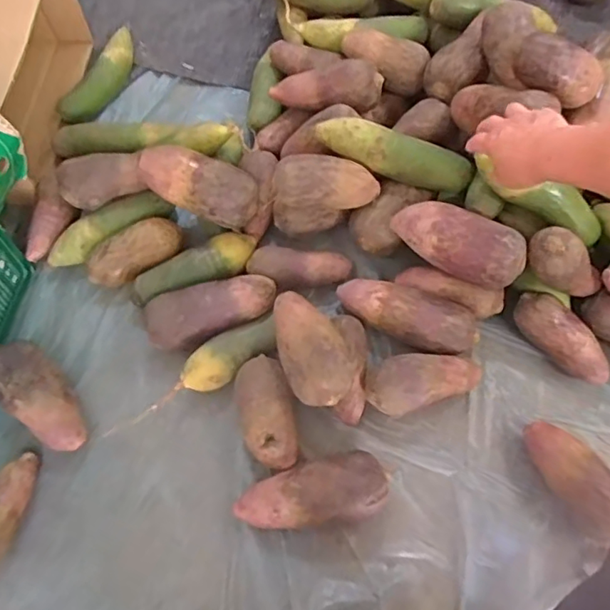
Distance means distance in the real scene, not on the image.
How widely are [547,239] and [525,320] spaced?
0.119 metres

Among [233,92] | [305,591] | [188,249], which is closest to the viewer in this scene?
[305,591]

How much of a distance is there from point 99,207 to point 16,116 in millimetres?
332

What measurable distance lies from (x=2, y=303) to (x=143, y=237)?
0.206m

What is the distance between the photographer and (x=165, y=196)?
71.8 centimetres

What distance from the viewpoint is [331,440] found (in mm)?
691

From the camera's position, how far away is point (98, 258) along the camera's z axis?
724 mm

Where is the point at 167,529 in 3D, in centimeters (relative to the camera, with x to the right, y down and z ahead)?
(-16.6, 27.0, 64.1)

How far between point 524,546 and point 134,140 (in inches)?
30.95

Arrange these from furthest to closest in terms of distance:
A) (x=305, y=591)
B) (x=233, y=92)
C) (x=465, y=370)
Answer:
(x=233, y=92), (x=465, y=370), (x=305, y=591)

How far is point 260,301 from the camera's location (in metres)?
0.689

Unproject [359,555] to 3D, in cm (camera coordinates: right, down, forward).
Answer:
(6.5, 29.7, 63.1)

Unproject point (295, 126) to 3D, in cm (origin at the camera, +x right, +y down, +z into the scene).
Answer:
(-1.5, -27.5, 81.9)

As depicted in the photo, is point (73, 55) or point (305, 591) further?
point (73, 55)

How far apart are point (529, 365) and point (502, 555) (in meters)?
0.250

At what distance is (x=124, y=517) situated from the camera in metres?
0.644

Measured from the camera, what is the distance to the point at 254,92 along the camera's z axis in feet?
2.879

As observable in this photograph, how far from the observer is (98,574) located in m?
0.613

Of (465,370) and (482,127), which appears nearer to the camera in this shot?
(482,127)

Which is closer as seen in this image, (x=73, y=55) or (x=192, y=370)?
(x=192, y=370)

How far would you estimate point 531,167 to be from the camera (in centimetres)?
50.7

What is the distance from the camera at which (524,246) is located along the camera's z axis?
649 mm

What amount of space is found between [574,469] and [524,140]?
0.371m
